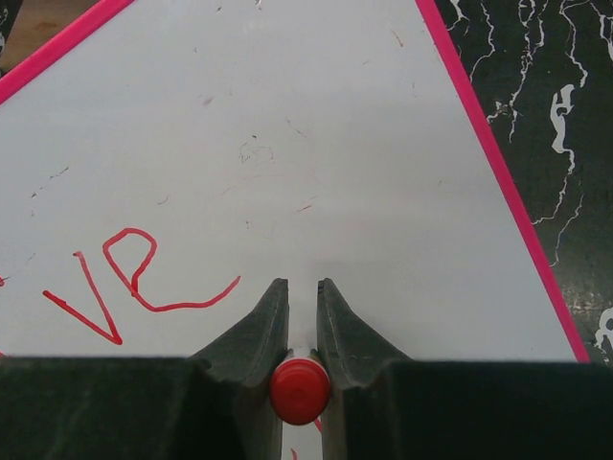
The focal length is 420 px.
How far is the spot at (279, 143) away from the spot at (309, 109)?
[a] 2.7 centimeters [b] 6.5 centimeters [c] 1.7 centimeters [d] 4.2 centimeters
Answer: c
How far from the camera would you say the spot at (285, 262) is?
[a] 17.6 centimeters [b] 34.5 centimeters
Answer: a
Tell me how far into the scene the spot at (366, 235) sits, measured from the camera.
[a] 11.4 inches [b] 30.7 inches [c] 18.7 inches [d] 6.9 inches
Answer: d
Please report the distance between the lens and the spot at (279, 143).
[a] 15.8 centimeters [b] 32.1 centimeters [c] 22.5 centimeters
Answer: a
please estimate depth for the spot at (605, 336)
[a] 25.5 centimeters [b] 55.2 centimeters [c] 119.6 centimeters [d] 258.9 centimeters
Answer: a
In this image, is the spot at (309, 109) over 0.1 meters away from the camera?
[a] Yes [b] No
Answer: a
